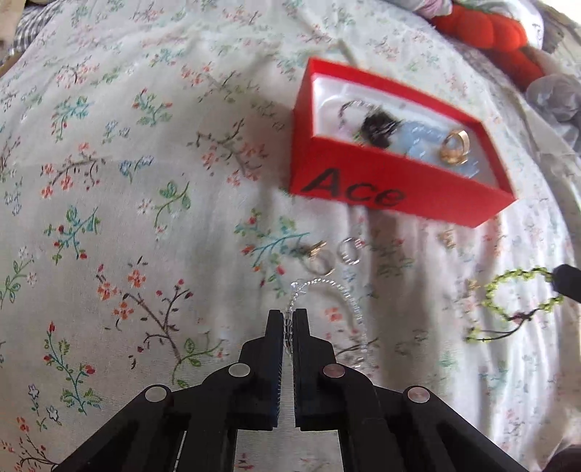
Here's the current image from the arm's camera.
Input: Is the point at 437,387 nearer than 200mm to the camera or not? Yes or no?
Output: Yes
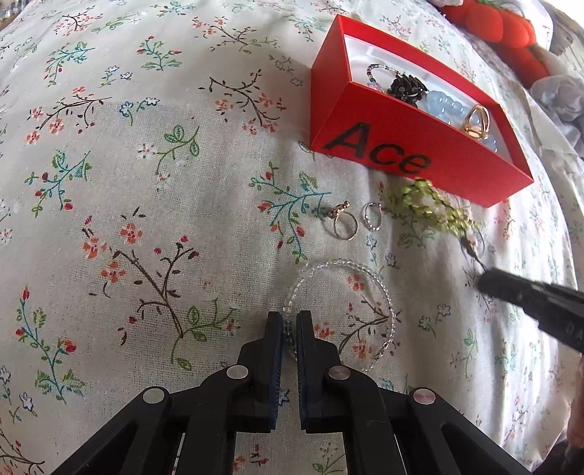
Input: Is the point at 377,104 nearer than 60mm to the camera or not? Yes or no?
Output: No
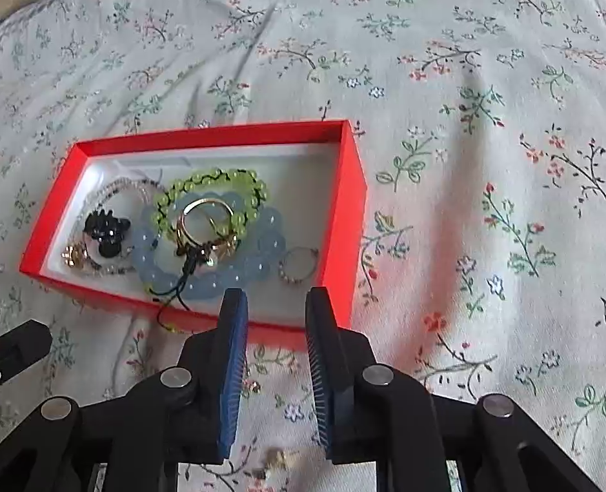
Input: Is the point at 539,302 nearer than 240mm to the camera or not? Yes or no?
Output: Yes
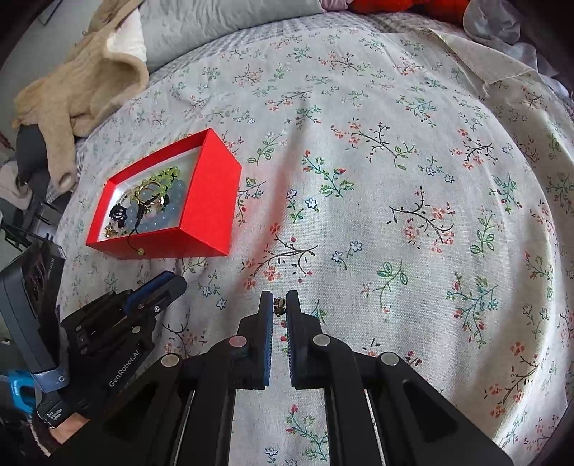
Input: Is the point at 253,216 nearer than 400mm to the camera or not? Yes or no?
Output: Yes
